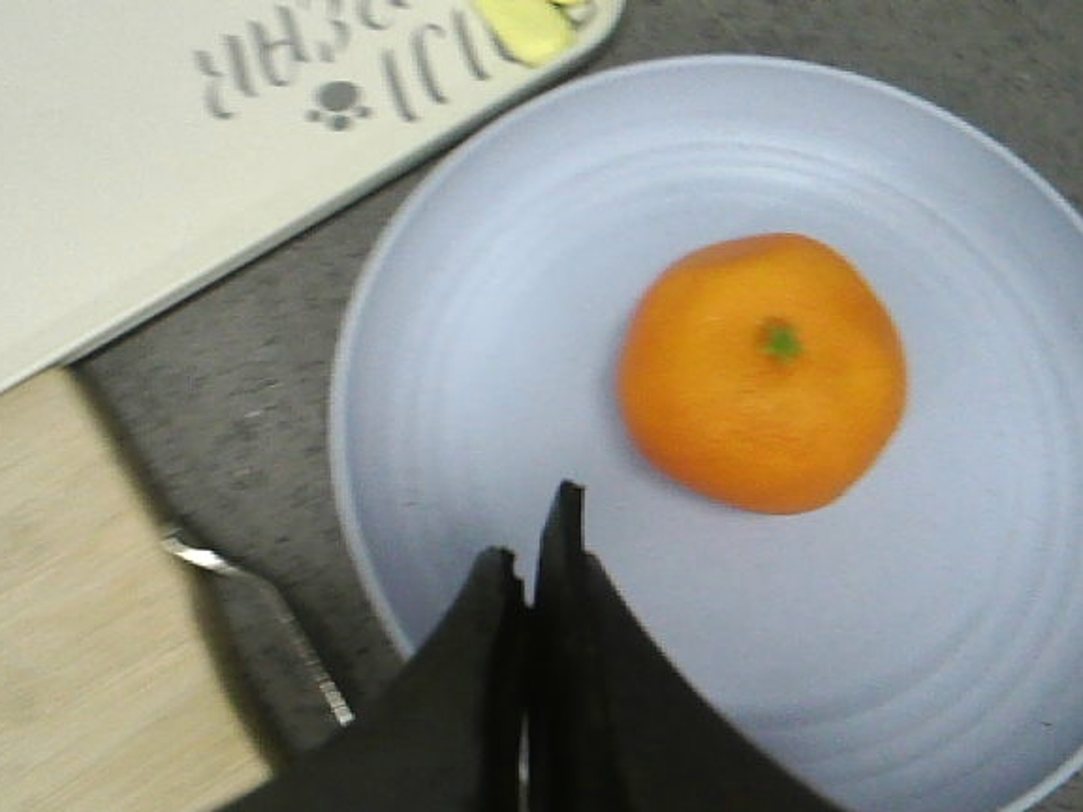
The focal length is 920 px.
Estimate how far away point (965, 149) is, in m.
0.272
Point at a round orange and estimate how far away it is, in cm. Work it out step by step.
Position in the image: (760, 380)
Opposite edges: (638, 306), (892, 433)
Size in pixels = √((892 − 638)² + (433 − 306)²) = 284 px
Physical size ≈ 6.9 cm
Distance = focal length × physical size ÷ size in pixels = 920 × 6.9 ÷ 284 = 22.4 cm
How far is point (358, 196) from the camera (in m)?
0.298
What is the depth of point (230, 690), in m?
0.246
